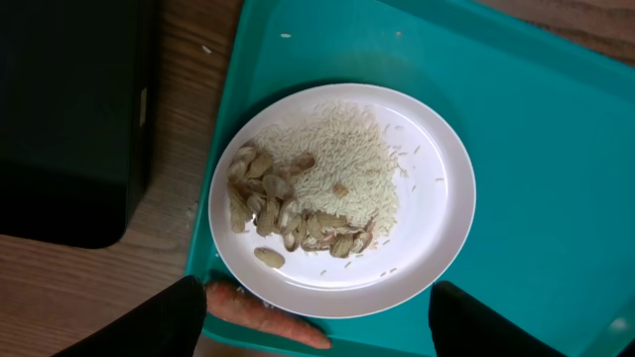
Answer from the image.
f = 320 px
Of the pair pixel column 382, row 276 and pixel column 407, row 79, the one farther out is pixel column 382, row 276.
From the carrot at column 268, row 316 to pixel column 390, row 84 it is 207 millimetres.
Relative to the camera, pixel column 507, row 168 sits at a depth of 240 millimetres.
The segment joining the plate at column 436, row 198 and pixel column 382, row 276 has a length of 80 millimetres.
